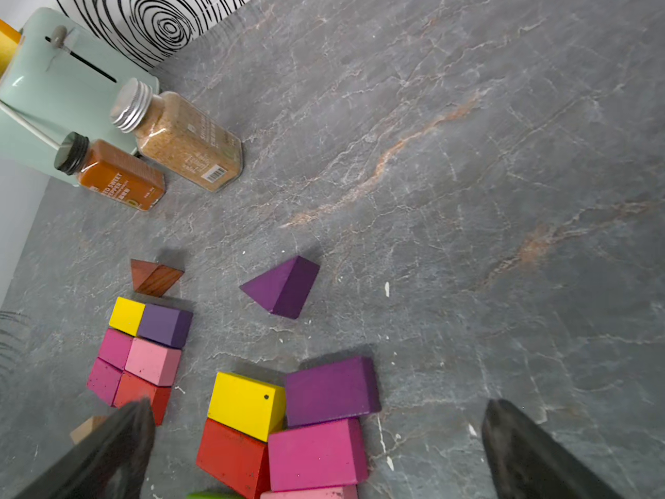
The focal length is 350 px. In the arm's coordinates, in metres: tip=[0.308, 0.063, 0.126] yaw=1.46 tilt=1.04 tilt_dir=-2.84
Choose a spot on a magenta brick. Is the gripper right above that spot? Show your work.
Magenta brick: at (316, 454)
Where the gripper would land: (447, 410)
Gap right in the image ~ -0.074 m
Gap up in the image ~ -0.023 m
Image right, in the arm's axes = (cos(yaw), sin(yaw)) = (cos(1.46), sin(1.46)) = (0.111, 0.994)
Image up, in the arm's axes = (-sin(yaw), cos(yaw)) = (-0.994, 0.111)
Move = gap right * image right + gap up * image up = -0.074 * (0.111, 0.994) + (-0.023) * (-0.994, 0.111) = (0.015, -0.076) m
Goal = tip + move = (0.308, 0.063) + (0.015, -0.076) = (0.323, -0.013) m
Distance to move = sqrt(0.015**2 + (-0.076)**2) = 0.077 m
Lined up (within 0.02 m)? 0.077 >= 0.02, so no
